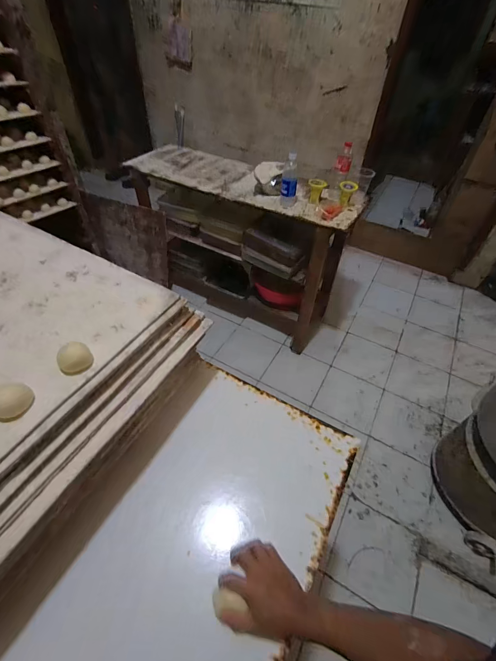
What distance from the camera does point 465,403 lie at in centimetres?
156.4

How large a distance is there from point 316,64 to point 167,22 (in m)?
1.08

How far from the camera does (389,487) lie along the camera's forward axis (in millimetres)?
1325

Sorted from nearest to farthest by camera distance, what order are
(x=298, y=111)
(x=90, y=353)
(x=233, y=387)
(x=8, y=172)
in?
(x=90, y=353)
(x=233, y=387)
(x=8, y=172)
(x=298, y=111)

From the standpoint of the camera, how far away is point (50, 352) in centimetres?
49.3

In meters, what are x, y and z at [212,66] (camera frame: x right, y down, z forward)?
(-0.246, -1.826, 2.177)

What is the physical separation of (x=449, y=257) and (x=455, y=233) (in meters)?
0.16

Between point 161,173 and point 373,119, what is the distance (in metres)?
1.33

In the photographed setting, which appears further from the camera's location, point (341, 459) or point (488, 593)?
point (488, 593)

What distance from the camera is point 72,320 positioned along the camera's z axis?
544 millimetres

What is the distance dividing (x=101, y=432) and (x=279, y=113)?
2.33 m

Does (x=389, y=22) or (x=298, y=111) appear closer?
(x=389, y=22)

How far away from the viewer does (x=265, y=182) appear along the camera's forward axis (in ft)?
4.45

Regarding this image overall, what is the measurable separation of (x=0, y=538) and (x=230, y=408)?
406mm

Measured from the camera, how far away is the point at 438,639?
0.32 meters

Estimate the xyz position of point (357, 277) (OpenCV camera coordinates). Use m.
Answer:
(0.793, -0.383, 2.281)

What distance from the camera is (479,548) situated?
115.1 cm

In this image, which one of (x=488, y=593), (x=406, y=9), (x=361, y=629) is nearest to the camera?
(x=361, y=629)

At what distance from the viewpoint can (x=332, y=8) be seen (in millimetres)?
1669

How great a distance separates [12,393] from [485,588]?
1.55 metres

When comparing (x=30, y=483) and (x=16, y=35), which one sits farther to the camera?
(x=16, y=35)

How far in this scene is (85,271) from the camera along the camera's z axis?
25.02 inches

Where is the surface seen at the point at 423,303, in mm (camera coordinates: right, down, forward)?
(1143, -179, 2049)
